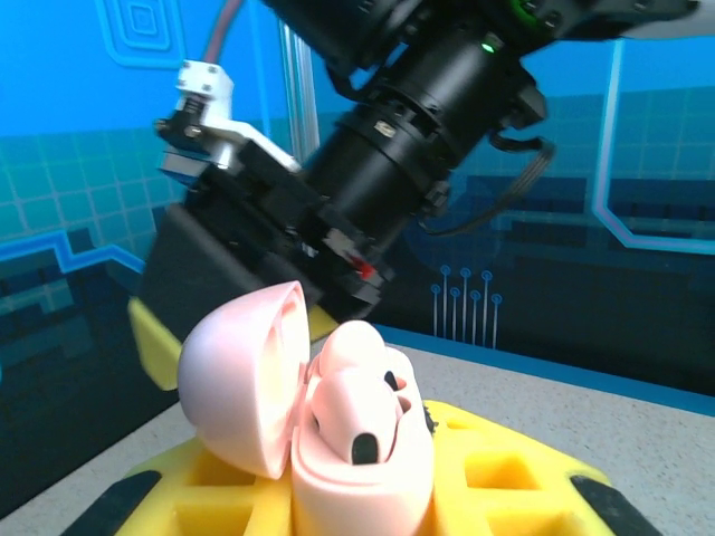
Between pixel 21,277 and pixel 153,427, the greater distance from the camera belongs to pixel 153,427.
The z-distance from the camera to pixel 465,462 is 6.5 cm.
Seen from the camera, pixel 190,202 lies at a depth of 16.1 cm.
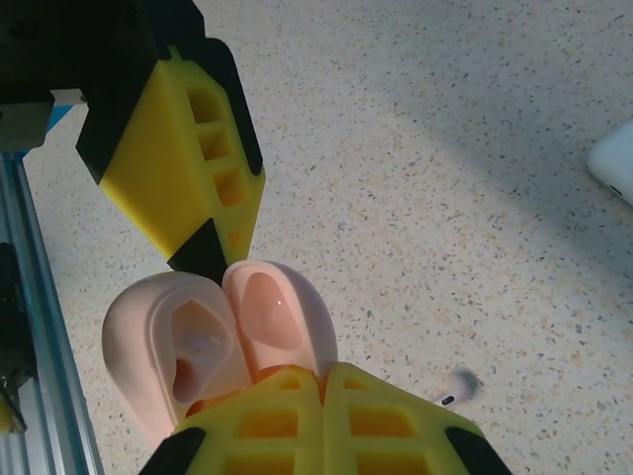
Between pixel 49,276 and pixel 114,128, the greater distance from the camera belongs to pixel 49,276.
The z-distance from the camera to pixel 522,409 is 21.5 cm.
Seen from the camera, pixel 409,397 lies at a depth of 7.3 cm.
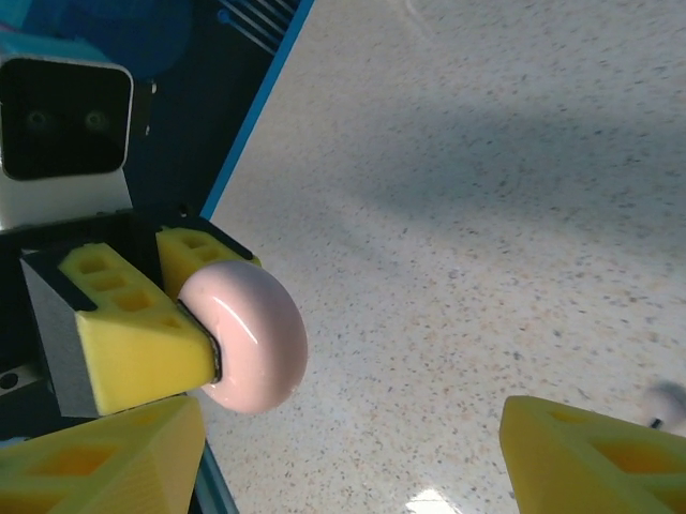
Between pixel 411,433 and pixel 233,468, the greater distance from the camera belongs to pixel 233,468.
The z-distance from the camera to pixel 517,131 is 29.4 cm.
Seen from the camera, pixel 274,327 lies at a depth of 11.8 cm.
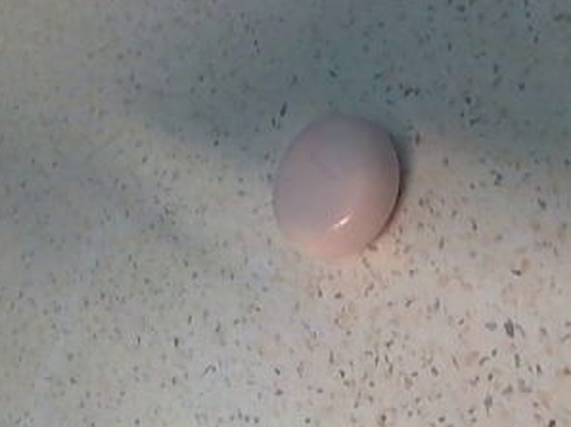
Between pixel 14,426 and pixel 227,221, the greater distance from the camera belongs to pixel 14,426.
The z-distance from the camera to pixel 388,25 is 27.0 cm.
Seen from the camera, pixel 150,420 lies at a depth of 31.6 cm.
